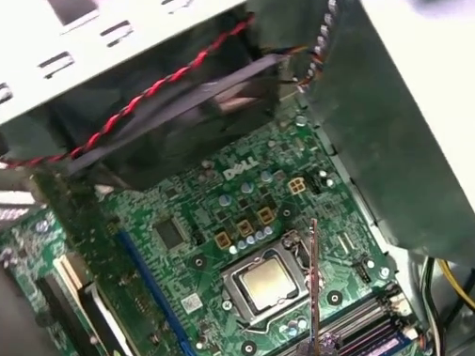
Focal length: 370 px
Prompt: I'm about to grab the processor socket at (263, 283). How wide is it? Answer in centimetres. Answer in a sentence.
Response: I'd put it at 5.8 cm.

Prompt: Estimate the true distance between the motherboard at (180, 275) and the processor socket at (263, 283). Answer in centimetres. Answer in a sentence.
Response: It's about 6.3 cm.

